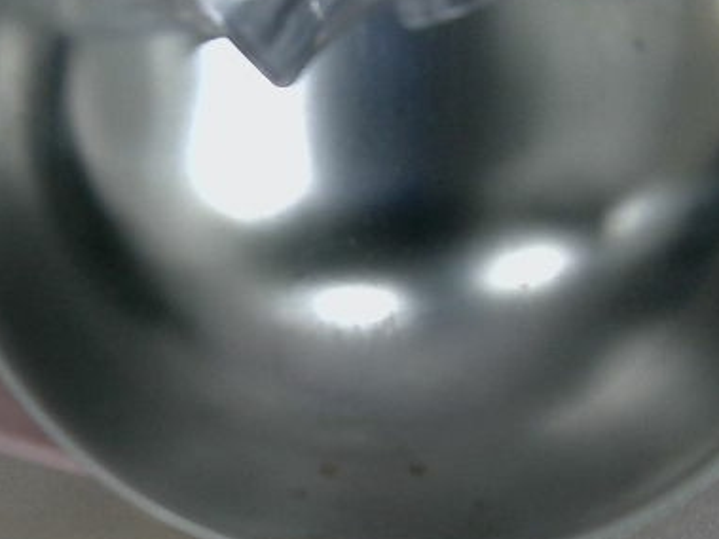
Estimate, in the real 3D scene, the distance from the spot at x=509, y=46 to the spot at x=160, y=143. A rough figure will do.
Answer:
5 cm
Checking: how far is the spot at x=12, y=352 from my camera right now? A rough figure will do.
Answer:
10 cm
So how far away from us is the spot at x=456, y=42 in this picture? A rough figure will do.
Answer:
11 cm
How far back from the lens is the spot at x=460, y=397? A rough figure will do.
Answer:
11 cm
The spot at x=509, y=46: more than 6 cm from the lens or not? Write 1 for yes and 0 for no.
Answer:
1
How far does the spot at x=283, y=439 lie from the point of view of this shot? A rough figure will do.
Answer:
11 cm
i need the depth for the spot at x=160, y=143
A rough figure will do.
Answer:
11 cm
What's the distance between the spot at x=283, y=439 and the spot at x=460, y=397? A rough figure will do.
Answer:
2 cm
